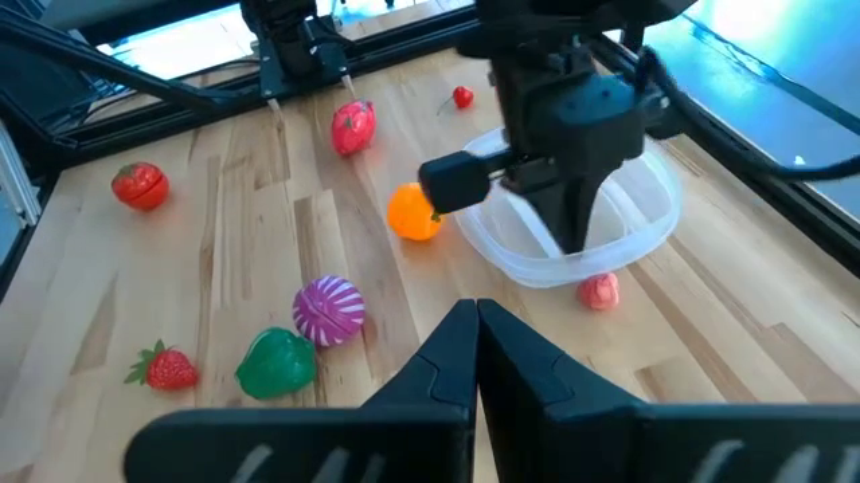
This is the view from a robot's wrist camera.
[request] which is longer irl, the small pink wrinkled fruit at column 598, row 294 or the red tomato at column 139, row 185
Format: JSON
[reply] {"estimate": "red tomato"}
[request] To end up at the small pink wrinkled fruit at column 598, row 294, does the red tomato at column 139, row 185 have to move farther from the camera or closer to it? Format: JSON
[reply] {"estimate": "closer"}
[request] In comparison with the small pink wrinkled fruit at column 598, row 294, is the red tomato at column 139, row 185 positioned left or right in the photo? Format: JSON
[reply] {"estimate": "left"}
